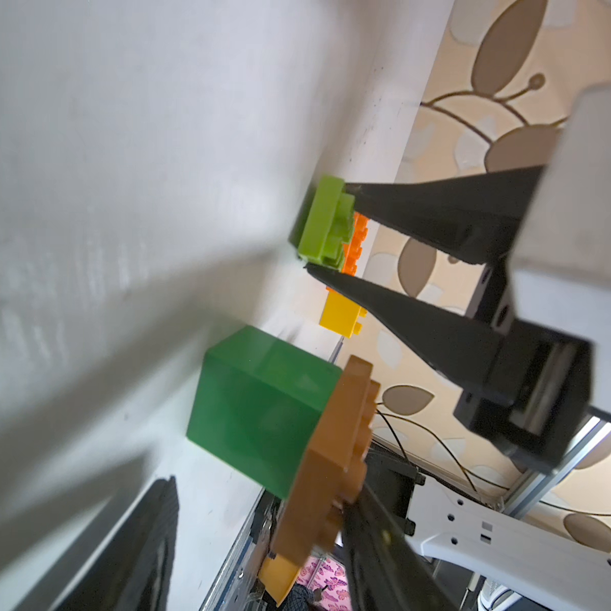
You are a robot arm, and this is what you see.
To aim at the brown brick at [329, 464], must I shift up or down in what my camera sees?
Up.
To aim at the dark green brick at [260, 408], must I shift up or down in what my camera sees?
Up.
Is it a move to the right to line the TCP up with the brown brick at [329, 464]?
Yes.
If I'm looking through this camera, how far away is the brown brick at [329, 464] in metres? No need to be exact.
Approx. 0.07 m.
